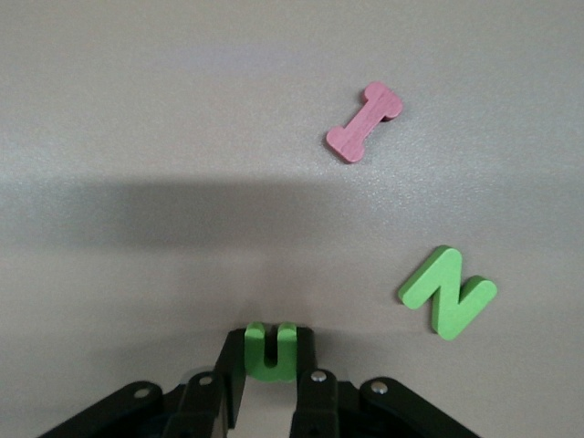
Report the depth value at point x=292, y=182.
Looks like 15.1 centimetres.
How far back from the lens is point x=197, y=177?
Depth: 15.1 centimetres.
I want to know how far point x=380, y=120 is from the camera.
Looks like 14.7 centimetres.
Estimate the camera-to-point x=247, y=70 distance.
Its depth is about 14.7 centimetres.
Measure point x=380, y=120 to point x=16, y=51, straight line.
About 15.5 centimetres.
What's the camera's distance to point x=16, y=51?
The depth is 14.7 centimetres.
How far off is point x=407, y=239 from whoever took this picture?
The camera is 15.3 centimetres from point x=407, y=239.
